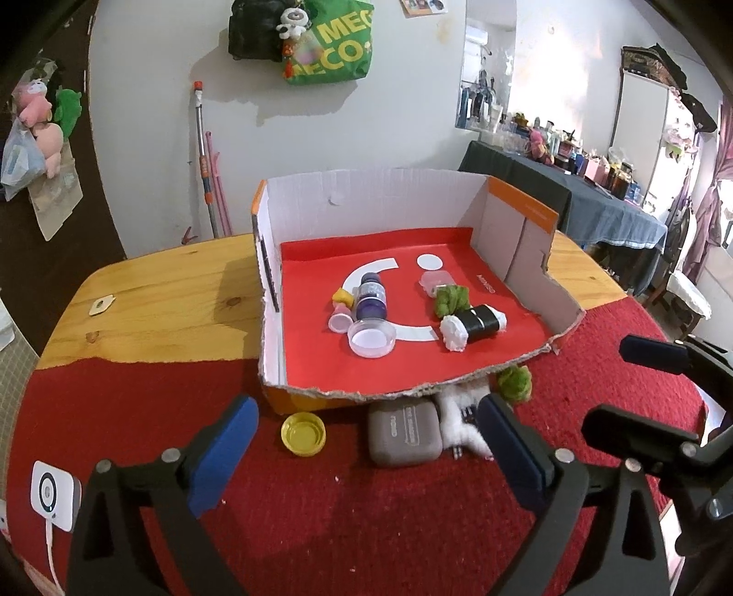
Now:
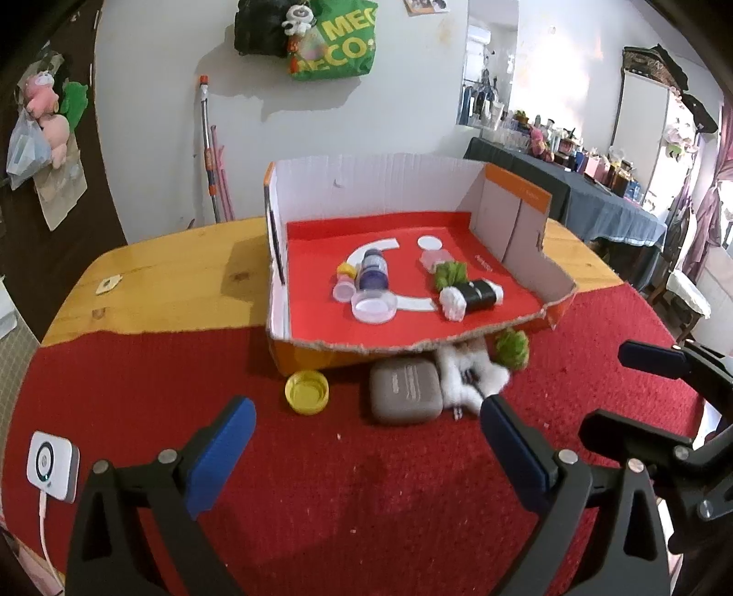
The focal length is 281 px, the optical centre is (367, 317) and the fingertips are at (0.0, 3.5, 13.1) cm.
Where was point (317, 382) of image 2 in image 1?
[313, 424]
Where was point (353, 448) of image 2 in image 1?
[351, 490]
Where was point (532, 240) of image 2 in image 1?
[537, 260]
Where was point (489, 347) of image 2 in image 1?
[491, 382]
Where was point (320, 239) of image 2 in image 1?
[315, 259]
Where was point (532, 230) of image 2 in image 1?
[537, 250]
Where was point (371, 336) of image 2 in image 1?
[368, 378]
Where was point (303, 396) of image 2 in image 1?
[299, 438]
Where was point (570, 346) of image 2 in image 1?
[574, 372]
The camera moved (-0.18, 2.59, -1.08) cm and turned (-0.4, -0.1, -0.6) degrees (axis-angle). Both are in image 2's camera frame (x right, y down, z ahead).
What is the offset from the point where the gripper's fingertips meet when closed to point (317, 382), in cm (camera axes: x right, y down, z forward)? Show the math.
In image 1: (313, 424)
Lens distortion: too large to triangulate
Depth by eye ≈ 19.3 cm
Right of the camera ≈ -3.5 cm
Down from the camera ≈ 4.6 cm
Offset = (right, down, depth) − fingertips = (-3.5, 4.6, 19.3) − (0.0, 3.5, 13.1) = (-3.5, 1.1, 6.2) cm
Between the fingers? no
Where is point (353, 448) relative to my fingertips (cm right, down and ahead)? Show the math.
In image 1: (351, 490)
Lens distortion: too large to triangulate
Depth by eye ≈ 16.8 cm
Right of the camera ≈ -0.9 cm
Down from the camera ≈ 8.4 cm
Offset = (right, down, depth) − fingertips = (-0.9, 8.4, 16.8) − (0.0, 3.5, 13.1) = (-0.9, 4.9, 3.7) cm
Between the fingers? no
